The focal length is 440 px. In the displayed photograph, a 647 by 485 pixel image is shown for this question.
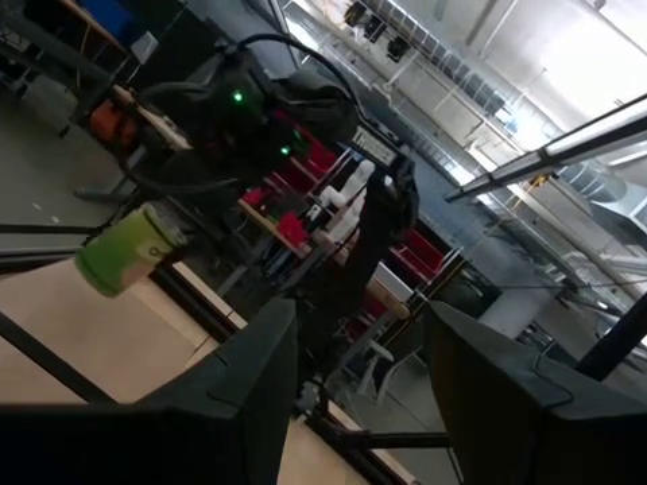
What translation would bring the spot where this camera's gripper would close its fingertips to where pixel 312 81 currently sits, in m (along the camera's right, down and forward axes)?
(-0.023, -0.193, 0.361)

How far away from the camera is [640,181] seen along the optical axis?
2938mm

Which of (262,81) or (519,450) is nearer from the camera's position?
(519,450)

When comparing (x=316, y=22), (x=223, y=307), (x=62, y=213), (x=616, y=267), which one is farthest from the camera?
(x=316, y=22)

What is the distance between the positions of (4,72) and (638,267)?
17.165 feet

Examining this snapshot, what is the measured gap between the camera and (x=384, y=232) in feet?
2.215

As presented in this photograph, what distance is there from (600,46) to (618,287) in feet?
8.142

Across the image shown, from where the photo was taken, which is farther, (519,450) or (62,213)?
(62,213)

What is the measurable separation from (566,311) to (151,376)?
4.605 m

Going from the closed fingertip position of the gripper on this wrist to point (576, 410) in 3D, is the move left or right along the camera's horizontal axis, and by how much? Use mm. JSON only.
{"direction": "right", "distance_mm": 22}

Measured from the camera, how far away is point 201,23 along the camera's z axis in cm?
345.0

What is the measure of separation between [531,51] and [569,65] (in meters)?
0.258

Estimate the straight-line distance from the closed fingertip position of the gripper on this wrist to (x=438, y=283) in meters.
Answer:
4.188

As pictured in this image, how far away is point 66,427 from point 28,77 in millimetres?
4234

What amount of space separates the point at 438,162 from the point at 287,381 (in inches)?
170.07

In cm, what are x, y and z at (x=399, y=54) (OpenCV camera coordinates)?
(67.2, -166.1, 385.2)

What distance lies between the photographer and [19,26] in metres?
2.748

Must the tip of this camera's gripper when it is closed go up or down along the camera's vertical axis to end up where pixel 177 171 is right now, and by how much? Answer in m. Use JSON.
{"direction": "up", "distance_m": 0.091}

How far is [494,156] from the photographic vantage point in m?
3.878

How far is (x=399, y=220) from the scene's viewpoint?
0.657m

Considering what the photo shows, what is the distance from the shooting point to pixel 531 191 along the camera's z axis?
151.99 inches

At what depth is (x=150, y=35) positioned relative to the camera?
3327mm

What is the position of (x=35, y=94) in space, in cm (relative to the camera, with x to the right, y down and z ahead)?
(-247.9, -127.2, 375.1)

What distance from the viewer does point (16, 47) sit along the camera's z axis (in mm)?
3038

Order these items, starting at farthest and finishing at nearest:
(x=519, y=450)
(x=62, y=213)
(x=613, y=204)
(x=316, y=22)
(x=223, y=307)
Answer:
(x=316, y=22)
(x=613, y=204)
(x=62, y=213)
(x=223, y=307)
(x=519, y=450)

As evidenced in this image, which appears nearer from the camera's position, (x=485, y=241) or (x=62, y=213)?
(x=62, y=213)

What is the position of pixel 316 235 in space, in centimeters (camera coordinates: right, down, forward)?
(-4.6, -4.5, 269.3)
